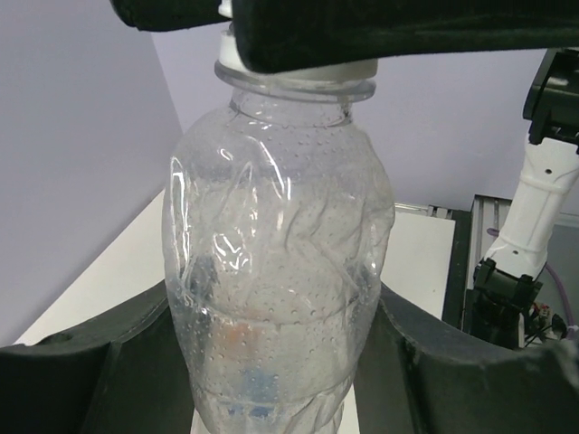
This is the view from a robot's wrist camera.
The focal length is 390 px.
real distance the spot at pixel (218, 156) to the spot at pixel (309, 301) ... 0.03 metres
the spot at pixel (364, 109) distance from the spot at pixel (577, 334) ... 0.54 metres
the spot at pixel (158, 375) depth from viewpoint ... 0.09 metres
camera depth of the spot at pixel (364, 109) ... 0.81 metres
